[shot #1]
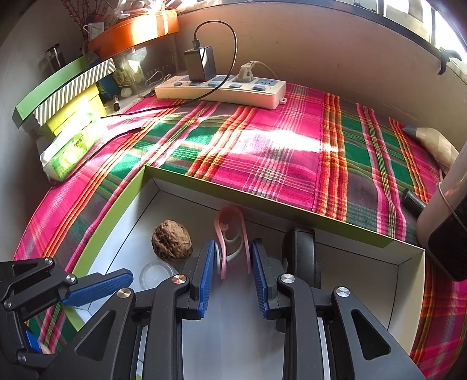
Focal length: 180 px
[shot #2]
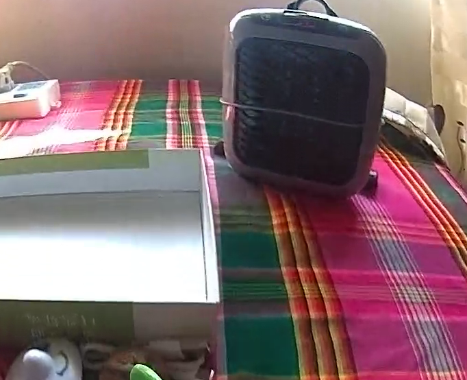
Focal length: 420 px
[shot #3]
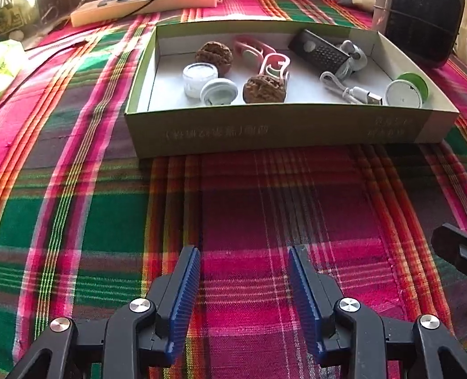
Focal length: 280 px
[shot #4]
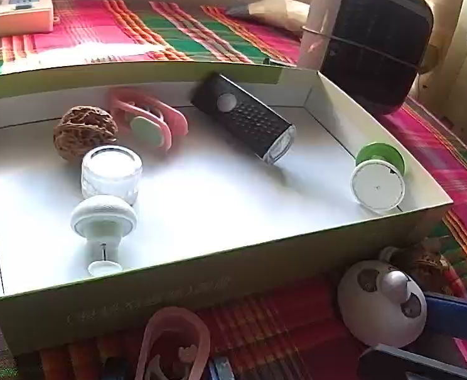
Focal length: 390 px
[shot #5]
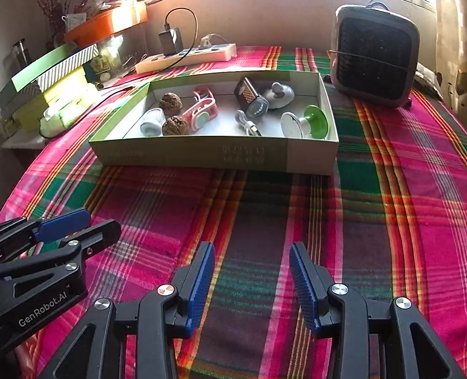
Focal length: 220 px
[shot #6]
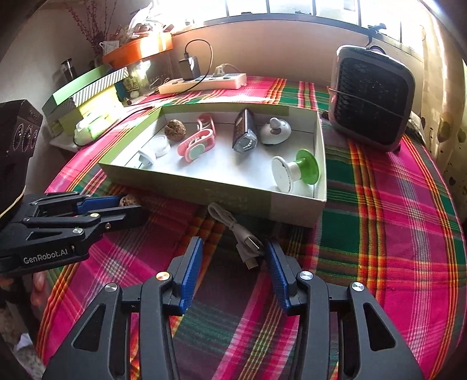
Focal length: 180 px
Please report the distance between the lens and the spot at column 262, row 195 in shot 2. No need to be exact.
32 cm

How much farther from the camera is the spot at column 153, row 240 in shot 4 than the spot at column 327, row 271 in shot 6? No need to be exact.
5 cm

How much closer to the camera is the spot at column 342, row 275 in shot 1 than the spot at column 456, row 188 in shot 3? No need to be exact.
5 cm

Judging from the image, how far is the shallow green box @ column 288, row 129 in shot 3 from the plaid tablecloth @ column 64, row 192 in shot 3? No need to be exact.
14 cm

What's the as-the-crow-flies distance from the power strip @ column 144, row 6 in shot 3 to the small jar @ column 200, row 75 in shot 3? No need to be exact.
27 cm

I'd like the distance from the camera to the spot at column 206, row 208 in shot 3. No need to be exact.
15 cm

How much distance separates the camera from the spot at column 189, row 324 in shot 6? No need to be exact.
10 cm

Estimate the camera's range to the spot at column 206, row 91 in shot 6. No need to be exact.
38 cm

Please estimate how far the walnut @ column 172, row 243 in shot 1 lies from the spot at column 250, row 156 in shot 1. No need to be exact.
12 cm

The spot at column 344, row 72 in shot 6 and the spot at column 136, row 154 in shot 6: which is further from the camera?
the spot at column 136, row 154 in shot 6

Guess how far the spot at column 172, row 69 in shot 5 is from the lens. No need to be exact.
44 cm

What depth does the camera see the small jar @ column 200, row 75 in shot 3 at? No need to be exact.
19 cm

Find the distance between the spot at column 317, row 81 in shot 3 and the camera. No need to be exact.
22 cm

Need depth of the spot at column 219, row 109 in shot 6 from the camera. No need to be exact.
23 cm

